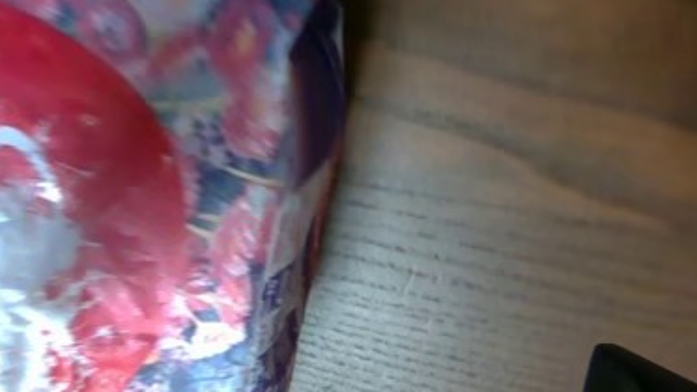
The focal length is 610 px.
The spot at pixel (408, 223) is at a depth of 158 mm.
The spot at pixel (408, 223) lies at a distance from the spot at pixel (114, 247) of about 79 mm.
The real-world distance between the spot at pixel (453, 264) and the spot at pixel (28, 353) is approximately 102 mm.
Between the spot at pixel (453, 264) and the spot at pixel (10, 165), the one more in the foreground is the spot at pixel (10, 165).
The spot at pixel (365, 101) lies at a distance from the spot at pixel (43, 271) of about 81 mm.
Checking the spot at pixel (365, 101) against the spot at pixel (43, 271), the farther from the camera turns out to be the spot at pixel (365, 101).
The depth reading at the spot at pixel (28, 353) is 109 mm.
